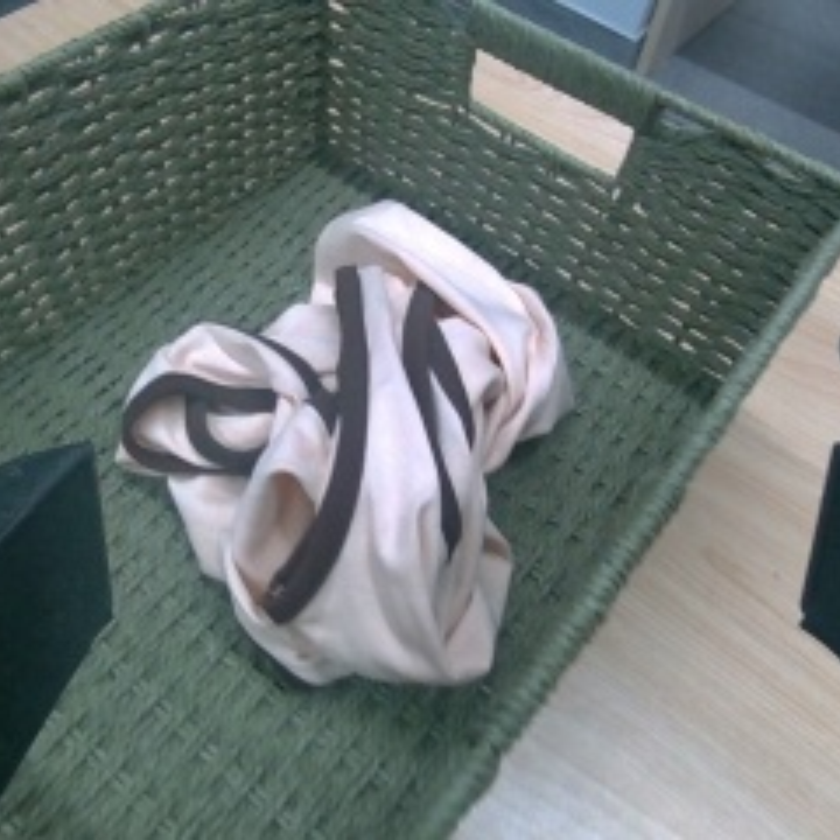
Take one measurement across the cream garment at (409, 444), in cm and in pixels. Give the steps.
Actual size ≈ 15.3 cm
Endpoints: (227, 582), (554, 335)
Size in pixels = √((554 - 227)² + (582 - 335)²) = 410 px
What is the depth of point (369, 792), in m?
0.250
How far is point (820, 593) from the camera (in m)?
0.088
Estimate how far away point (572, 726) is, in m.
0.270
